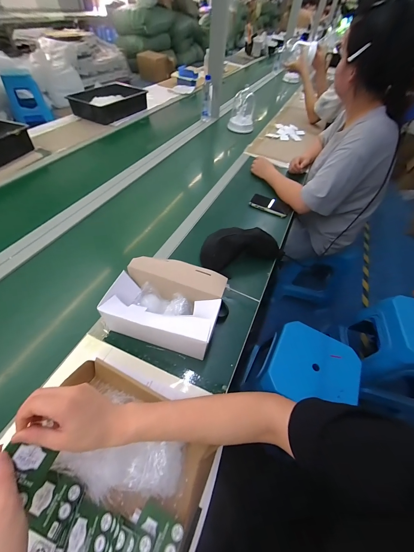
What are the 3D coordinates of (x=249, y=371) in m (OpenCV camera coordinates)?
(0.198, 0.441, 1.019)

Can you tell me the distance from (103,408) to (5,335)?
103.8 centimetres

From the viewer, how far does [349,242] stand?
1.014 meters

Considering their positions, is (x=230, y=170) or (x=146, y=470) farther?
(x=230, y=170)

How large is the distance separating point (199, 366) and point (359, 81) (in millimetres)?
977

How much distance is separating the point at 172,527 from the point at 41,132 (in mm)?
1628

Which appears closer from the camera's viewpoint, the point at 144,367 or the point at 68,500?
the point at 68,500

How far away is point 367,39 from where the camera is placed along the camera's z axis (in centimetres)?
63.0

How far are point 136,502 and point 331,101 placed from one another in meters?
1.862

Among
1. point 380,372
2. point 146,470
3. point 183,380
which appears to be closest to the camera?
point 146,470

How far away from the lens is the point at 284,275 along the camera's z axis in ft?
4.579

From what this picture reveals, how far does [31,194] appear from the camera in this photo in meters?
1.069

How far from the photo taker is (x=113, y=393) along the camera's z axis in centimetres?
42.9

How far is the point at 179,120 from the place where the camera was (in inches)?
75.47

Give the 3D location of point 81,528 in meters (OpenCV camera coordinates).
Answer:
(-0.180, 0.363, 0.318)

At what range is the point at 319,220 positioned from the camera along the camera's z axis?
1.001m

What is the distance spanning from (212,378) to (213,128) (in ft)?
5.051

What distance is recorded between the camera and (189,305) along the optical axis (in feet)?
1.679

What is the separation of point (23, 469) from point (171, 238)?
612 millimetres

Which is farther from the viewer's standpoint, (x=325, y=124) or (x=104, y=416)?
(x=325, y=124)

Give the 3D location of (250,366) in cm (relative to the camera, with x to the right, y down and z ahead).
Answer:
(20.5, 42.5, 103.9)

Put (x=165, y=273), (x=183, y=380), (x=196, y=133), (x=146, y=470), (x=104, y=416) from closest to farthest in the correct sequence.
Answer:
(x=104, y=416)
(x=146, y=470)
(x=183, y=380)
(x=165, y=273)
(x=196, y=133)

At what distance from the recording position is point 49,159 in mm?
1012
